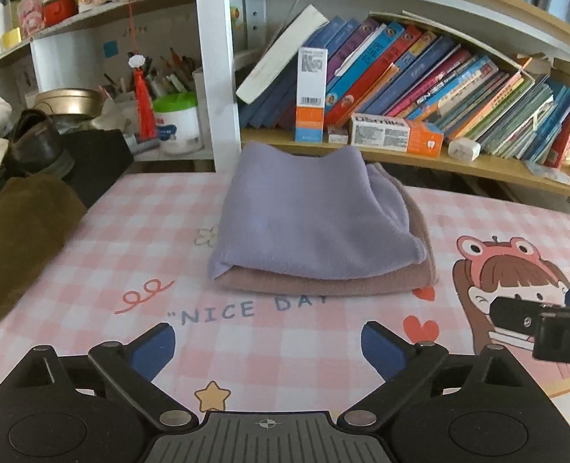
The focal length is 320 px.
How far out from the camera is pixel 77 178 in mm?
377

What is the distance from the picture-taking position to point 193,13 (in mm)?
544

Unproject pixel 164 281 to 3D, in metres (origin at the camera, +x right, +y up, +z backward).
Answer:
(-0.114, -0.047, -0.281)

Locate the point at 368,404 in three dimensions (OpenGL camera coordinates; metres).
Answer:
(0.020, -0.040, -0.063)

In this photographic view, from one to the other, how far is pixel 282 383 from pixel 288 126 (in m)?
0.40

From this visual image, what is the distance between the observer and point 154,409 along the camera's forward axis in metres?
0.06

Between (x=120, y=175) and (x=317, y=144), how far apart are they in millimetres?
323

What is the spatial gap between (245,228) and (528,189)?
653mm

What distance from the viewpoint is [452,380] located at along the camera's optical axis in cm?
7.8

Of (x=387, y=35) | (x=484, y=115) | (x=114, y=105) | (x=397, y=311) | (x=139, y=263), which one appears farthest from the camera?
(x=114, y=105)

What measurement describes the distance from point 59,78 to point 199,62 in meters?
0.31

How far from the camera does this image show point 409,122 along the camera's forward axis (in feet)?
1.45

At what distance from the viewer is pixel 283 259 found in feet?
0.79

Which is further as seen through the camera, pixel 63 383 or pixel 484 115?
pixel 484 115

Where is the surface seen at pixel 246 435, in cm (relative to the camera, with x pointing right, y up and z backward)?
(-0.7, -4.0, -5.2)

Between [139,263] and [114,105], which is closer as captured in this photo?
[139,263]

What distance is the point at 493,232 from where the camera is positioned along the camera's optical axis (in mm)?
350

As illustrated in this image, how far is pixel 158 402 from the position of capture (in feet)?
0.20

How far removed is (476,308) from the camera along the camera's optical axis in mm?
253

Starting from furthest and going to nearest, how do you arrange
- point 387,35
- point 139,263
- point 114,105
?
point 114,105
point 387,35
point 139,263

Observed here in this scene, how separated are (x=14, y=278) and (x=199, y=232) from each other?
22.7 centimetres

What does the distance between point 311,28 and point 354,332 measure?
0.36 m

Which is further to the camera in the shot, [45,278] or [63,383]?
[45,278]
